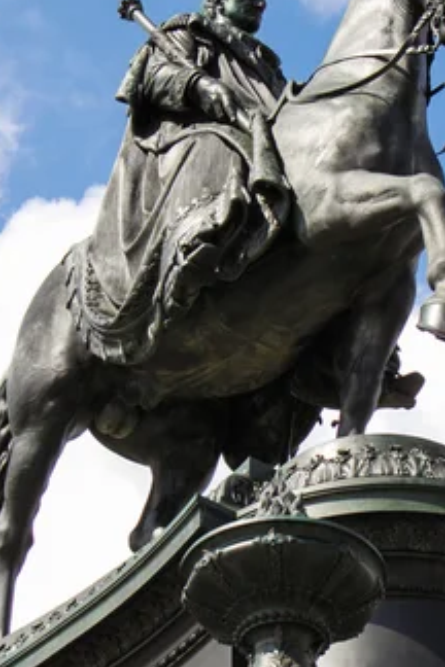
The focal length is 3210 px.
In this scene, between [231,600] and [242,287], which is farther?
[242,287]

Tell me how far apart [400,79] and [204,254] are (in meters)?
1.91

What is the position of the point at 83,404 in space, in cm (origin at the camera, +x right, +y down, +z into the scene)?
(-90, 46, 2088)

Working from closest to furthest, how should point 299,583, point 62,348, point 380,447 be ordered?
1. point 299,583
2. point 380,447
3. point 62,348

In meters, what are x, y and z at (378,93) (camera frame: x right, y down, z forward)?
(0.94, -1.45, 19.48)

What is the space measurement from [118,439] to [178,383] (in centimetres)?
128

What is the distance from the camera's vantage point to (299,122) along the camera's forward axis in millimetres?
19474

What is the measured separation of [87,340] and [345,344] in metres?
1.94

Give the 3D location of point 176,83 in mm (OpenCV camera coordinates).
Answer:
(-303, -1635, 21022)

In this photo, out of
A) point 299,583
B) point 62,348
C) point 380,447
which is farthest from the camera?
point 62,348

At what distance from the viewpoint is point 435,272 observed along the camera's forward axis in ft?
57.1

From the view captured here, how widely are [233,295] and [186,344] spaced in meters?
0.64

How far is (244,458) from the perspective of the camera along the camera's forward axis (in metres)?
21.0

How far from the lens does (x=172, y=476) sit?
68.9 ft

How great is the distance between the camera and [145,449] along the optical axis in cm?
2114

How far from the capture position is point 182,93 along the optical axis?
20.9 m

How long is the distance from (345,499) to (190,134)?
4505 mm

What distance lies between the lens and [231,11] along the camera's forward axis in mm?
23076

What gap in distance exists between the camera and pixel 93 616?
16.8 meters

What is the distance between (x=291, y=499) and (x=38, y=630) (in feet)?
19.1

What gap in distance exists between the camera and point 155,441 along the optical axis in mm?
21068

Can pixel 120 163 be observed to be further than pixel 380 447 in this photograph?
Yes
